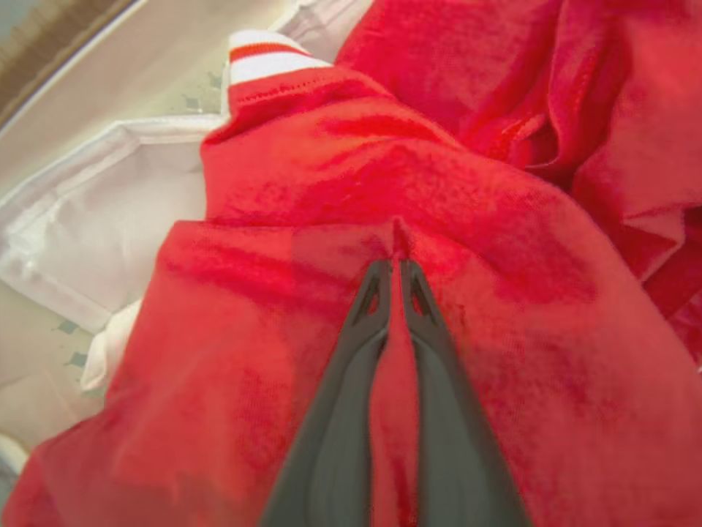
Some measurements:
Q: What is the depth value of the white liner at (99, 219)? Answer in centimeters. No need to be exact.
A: Roughly 13 cm from the viewpoint.
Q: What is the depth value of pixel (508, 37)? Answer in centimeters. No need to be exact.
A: Roughly 11 cm from the viewpoint.
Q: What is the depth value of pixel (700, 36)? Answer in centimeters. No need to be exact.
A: Roughly 7 cm from the viewpoint.
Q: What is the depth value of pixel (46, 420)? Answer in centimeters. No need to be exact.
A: Roughly 12 cm from the viewpoint.
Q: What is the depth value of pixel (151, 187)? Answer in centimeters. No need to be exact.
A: Roughly 13 cm from the viewpoint.
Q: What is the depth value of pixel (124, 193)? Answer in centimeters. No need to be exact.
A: Roughly 13 cm from the viewpoint.
